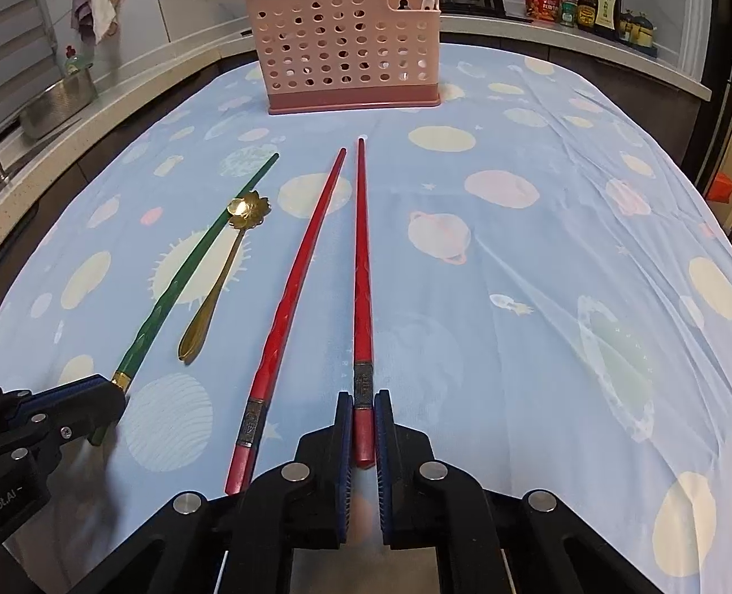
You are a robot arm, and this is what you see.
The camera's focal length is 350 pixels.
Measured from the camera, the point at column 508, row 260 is 16.8 cm away.
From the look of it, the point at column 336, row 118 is 30.3 cm from the camera.
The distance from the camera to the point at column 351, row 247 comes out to 18.3 cm.
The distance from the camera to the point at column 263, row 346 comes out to 14.8 cm.
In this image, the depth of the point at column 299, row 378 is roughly 13.8 cm.
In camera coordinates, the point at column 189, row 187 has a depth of 25.0 cm.
